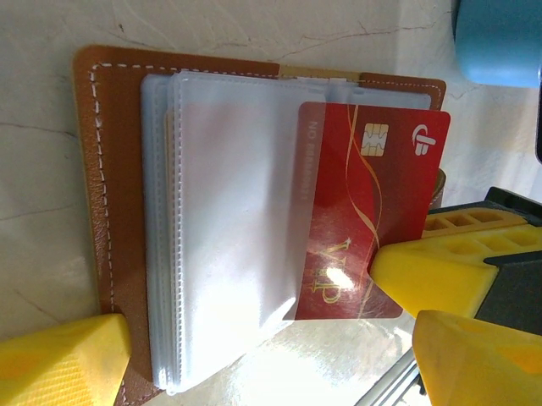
Query: Find the real distance, not the image one, between the spot at pixel column 95, row 80 and the red credit card at column 373, row 194. Measure in centimetres. Format: JSON
Result: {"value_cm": 9.4}
Query: The spot at pixel column 228, row 220 further away than the red credit card at column 373, row 194? Format: JSON
Result: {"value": false}
Query: What's farther from the viewpoint: the spot at pixel column 398, row 323 or the spot at pixel column 141, row 29? Format: JSON
Result: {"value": "spot at pixel column 398, row 323"}
